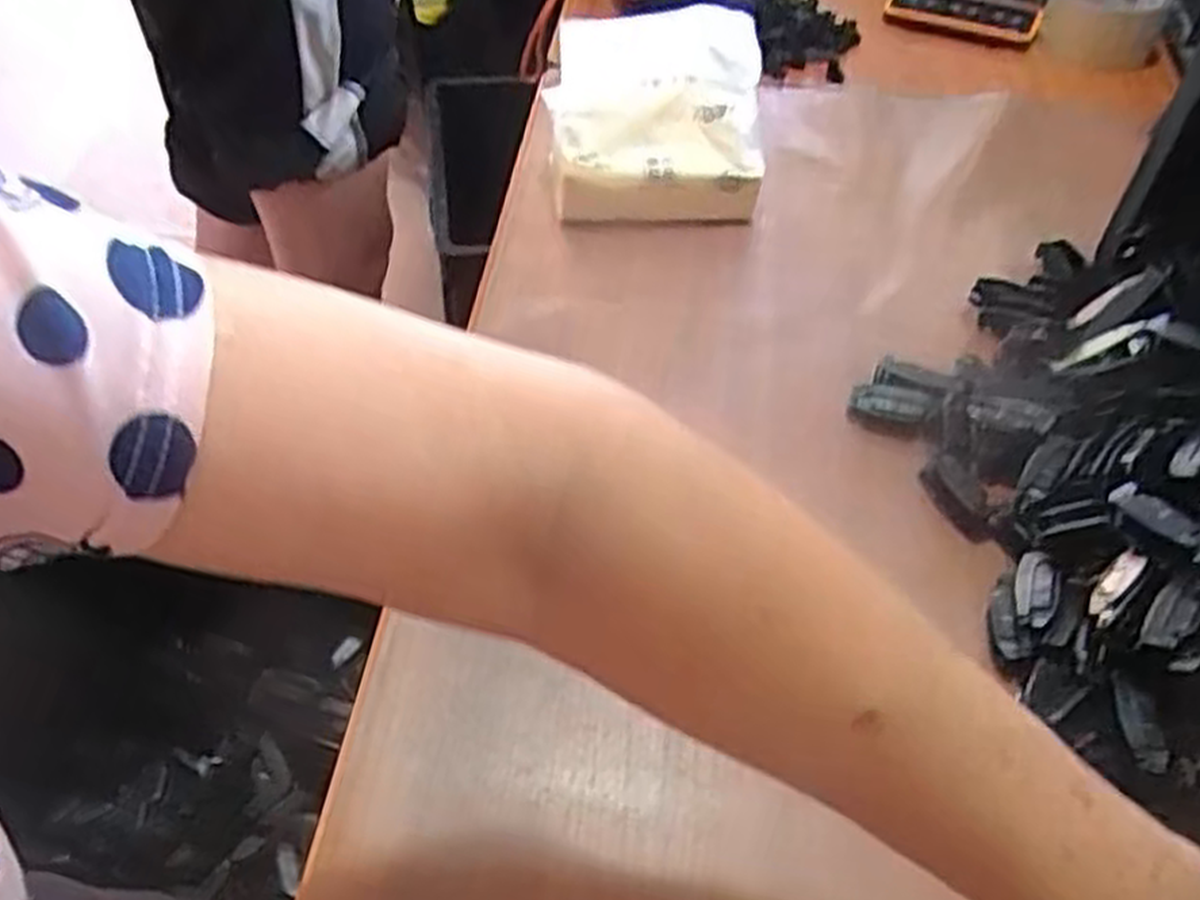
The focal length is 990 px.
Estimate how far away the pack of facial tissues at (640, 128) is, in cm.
67.1
